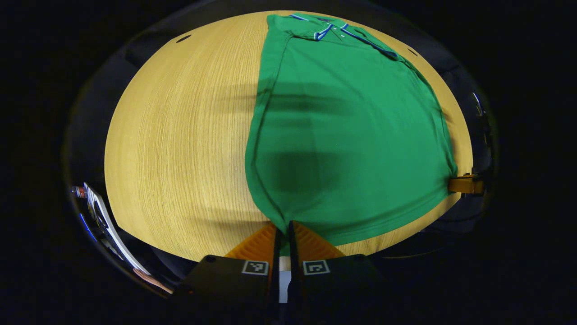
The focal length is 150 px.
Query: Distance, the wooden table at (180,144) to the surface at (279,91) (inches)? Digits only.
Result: 5.3
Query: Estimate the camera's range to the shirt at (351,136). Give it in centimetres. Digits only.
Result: 14.8
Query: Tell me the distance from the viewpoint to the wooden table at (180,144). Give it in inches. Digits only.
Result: 5.3
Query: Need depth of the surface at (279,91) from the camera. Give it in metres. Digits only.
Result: 0.146
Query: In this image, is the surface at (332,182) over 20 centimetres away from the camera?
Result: No
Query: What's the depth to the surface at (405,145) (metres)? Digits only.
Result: 0.153
